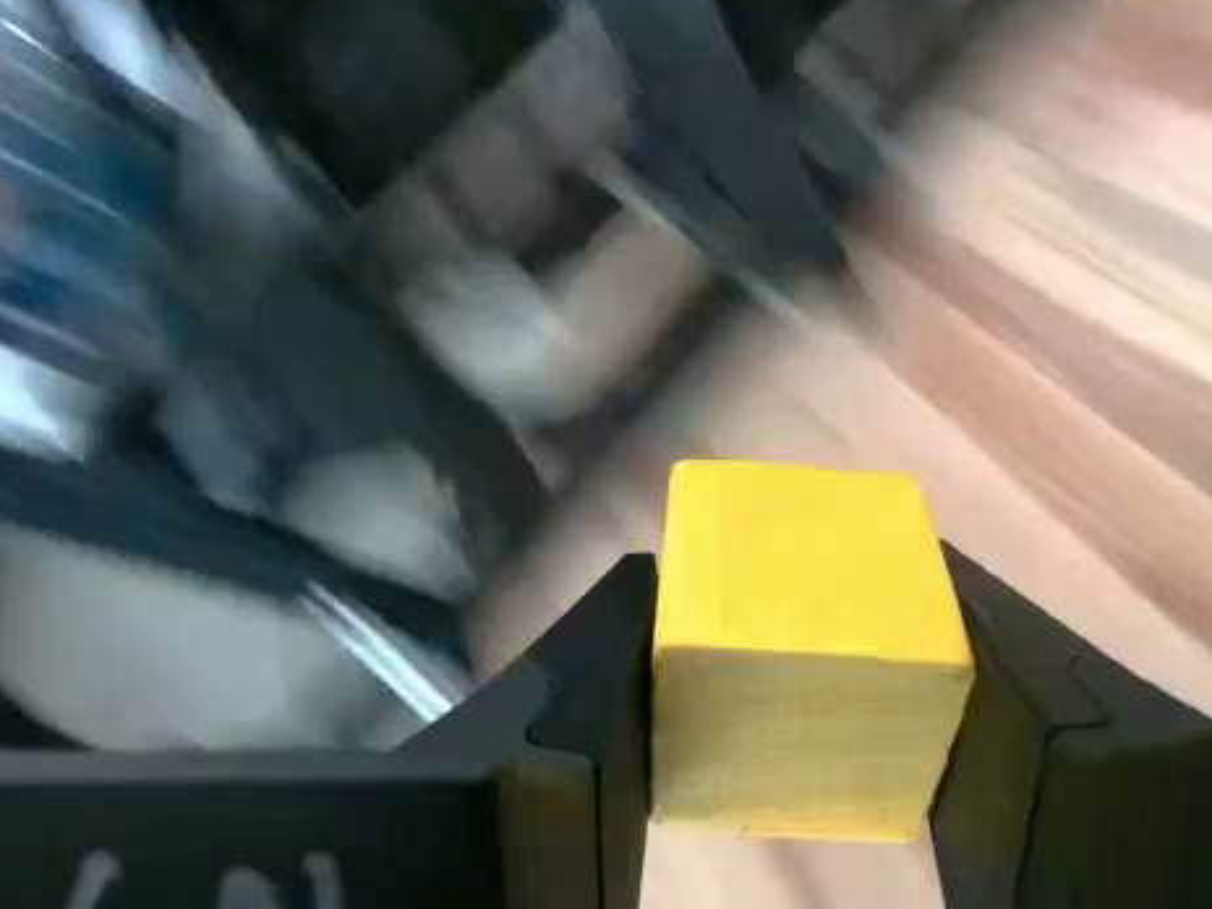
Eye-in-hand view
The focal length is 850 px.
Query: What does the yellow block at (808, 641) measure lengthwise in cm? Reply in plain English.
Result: around 4.1 cm
